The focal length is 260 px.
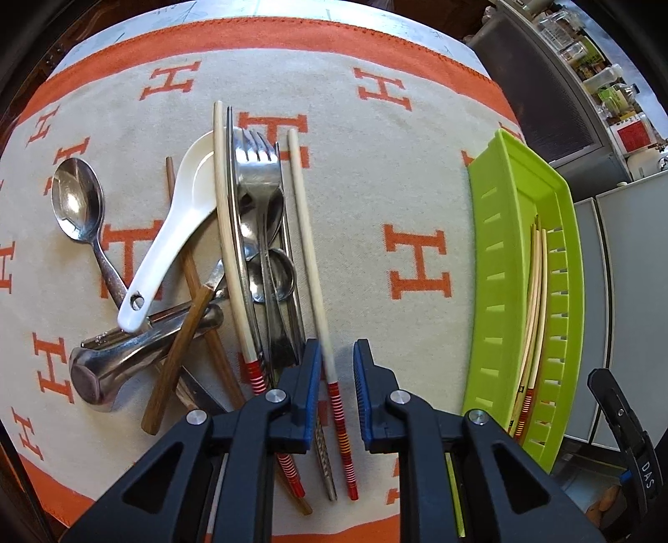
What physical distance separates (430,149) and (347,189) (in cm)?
8.2

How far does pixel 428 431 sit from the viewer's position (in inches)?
2.39

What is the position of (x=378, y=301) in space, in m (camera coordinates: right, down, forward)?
(0.026, 0.010, 0.143)

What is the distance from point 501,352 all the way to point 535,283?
9.7cm

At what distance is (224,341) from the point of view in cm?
12.1

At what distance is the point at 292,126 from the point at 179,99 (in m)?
0.091

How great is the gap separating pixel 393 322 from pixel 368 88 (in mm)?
178

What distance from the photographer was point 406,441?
2.41 inches

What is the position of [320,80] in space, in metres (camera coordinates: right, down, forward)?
(-0.009, -0.153, 0.150)

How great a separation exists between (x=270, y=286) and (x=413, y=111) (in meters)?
0.176

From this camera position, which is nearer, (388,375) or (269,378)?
(388,375)

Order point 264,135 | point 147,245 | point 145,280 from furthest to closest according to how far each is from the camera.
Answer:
point 264,135, point 147,245, point 145,280

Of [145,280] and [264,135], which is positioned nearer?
[145,280]

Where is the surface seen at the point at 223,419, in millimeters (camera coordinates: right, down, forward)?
(-36, 45, 71)

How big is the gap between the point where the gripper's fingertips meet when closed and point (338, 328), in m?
0.012

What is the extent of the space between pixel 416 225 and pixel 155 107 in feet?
0.675

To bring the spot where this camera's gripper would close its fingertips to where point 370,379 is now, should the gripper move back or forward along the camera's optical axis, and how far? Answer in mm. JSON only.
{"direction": "back", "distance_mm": 39}

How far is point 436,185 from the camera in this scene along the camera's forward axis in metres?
0.163

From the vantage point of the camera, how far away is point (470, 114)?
0.188 metres

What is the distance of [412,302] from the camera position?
0.149m

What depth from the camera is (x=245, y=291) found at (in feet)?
0.376

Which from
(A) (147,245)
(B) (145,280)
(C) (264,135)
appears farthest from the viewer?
(C) (264,135)

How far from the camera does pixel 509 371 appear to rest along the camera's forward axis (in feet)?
0.381

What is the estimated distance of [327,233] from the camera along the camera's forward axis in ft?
0.459

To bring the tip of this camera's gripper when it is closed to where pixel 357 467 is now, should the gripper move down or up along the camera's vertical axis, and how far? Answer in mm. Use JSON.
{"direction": "down", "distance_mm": 81}

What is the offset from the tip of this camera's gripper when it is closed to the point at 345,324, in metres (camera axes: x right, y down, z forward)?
(0.007, -0.013, 0.007)

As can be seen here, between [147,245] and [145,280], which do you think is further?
[147,245]
